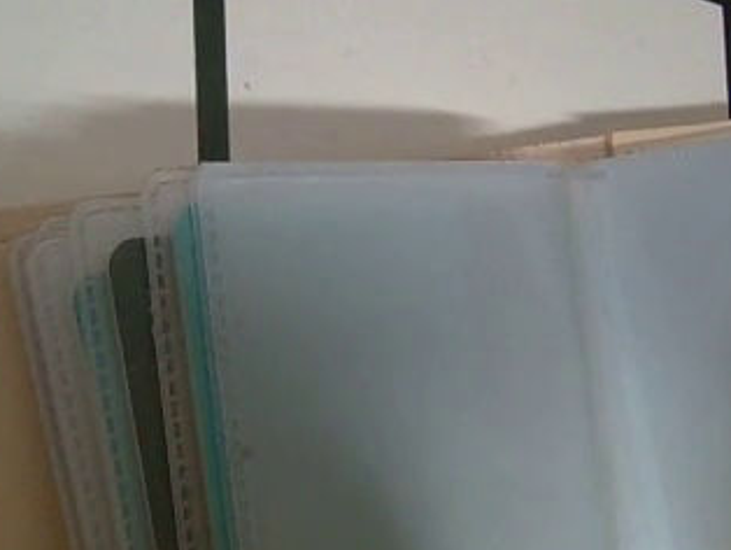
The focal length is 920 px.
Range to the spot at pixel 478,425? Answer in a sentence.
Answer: Relative to the camera, the spot at pixel 478,425 sits at a depth of 110 mm.
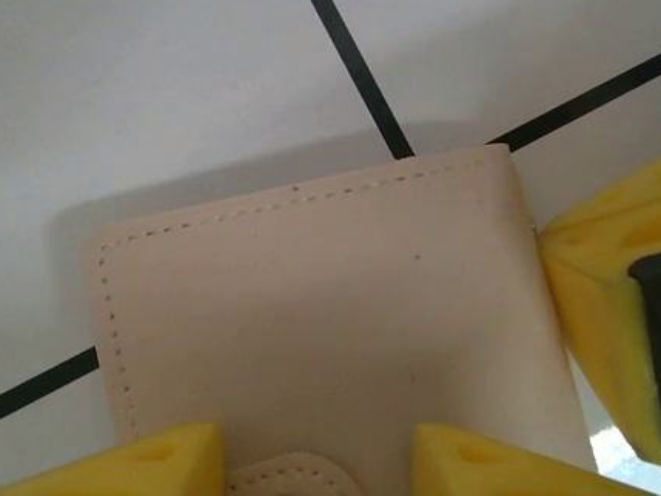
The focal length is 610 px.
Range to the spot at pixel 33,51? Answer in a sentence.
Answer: Relative to the camera, the spot at pixel 33,51 sits at a depth of 111 mm.
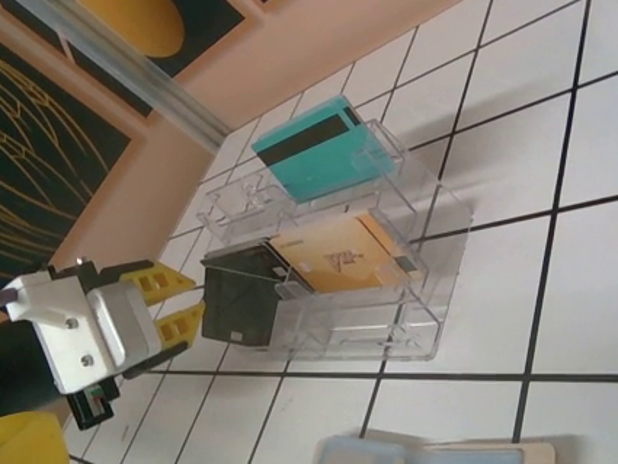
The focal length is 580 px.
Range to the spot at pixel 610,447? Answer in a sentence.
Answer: Relative to the camera, the spot at pixel 610,447 sits at a depth of 226 mm.
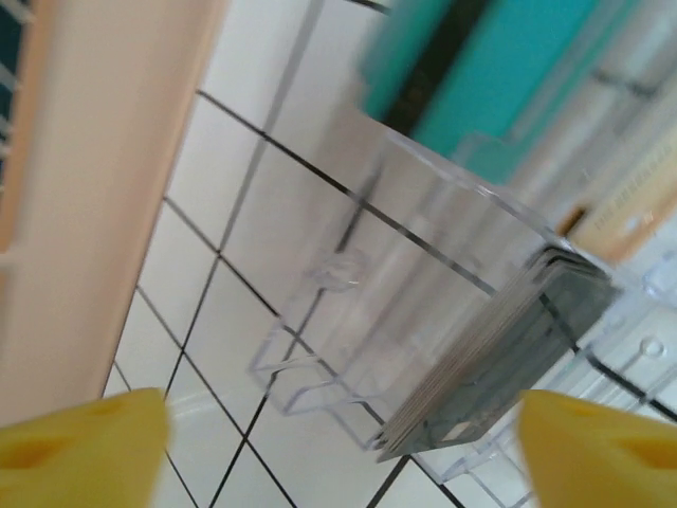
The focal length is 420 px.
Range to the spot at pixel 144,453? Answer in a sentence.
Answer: Relative to the camera, the spot at pixel 144,453 sits at a depth of 84 mm.
